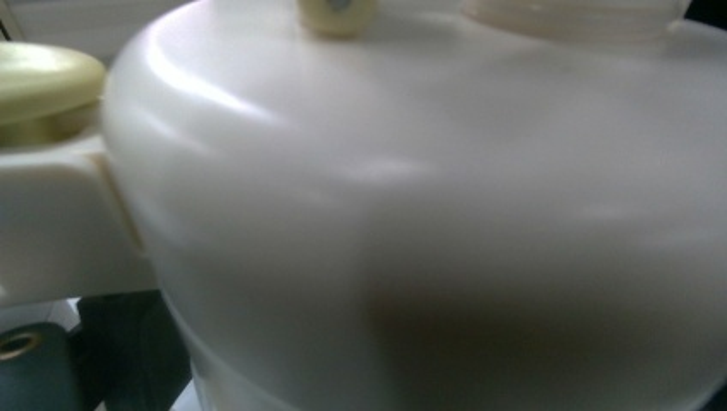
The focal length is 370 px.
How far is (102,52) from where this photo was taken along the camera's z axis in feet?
3.78

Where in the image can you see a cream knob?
[42, 81]

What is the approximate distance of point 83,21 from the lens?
109.2cm

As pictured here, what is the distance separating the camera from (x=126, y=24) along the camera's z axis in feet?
3.79

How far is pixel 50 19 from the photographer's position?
1.05 m
